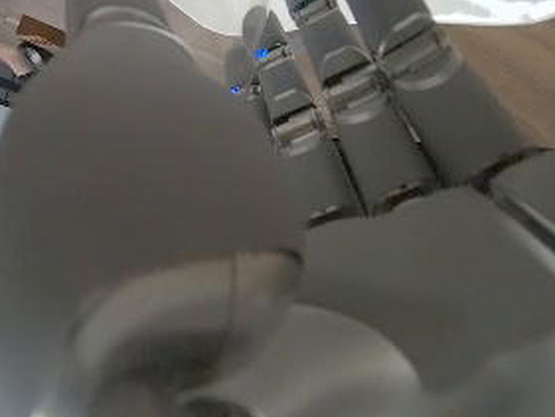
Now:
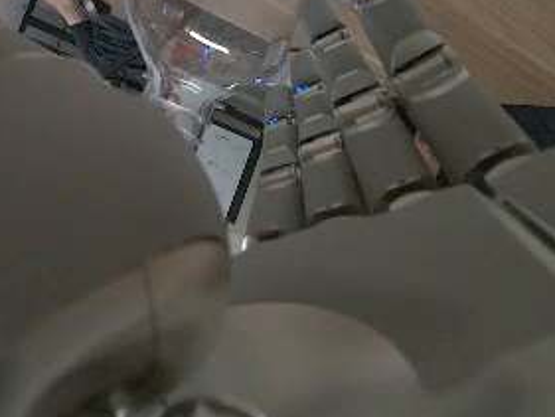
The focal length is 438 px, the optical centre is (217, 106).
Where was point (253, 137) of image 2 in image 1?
hidden
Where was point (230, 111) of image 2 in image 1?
hidden
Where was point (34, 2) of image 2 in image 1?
out of view
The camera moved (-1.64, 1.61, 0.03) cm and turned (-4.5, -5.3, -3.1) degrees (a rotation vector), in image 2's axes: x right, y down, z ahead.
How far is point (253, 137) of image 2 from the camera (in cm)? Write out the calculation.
Match in image 1: hidden, so can't triangulate
Depth by eye ≈ 220.8 cm
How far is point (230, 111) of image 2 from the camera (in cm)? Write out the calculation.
Match in image 1: hidden, so can't triangulate
Depth by eye ≈ 220.5 cm
